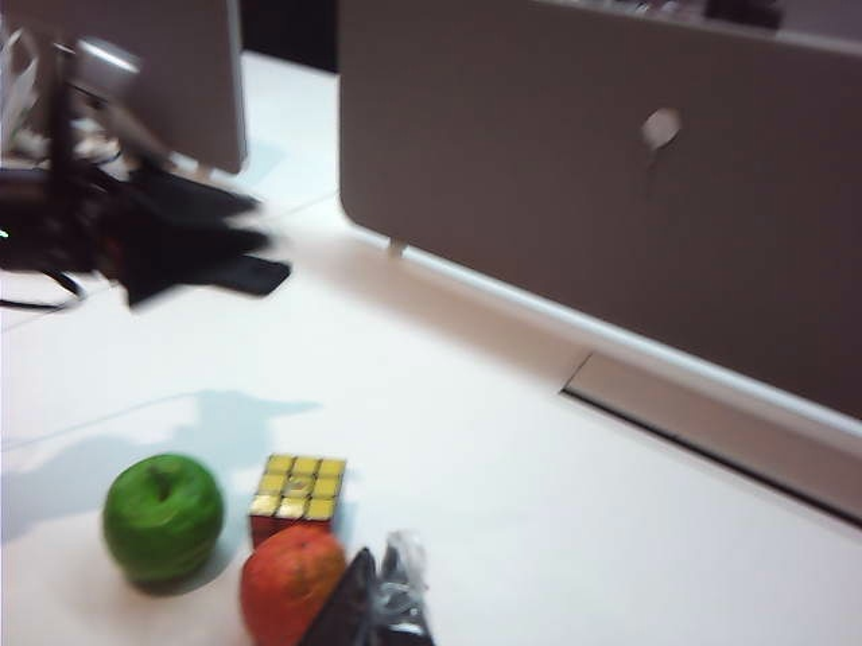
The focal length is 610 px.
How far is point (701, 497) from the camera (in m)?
0.54
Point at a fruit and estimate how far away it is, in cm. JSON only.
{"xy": [163, 514], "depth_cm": 39.9}
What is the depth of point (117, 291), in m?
0.73
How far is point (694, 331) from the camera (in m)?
0.67
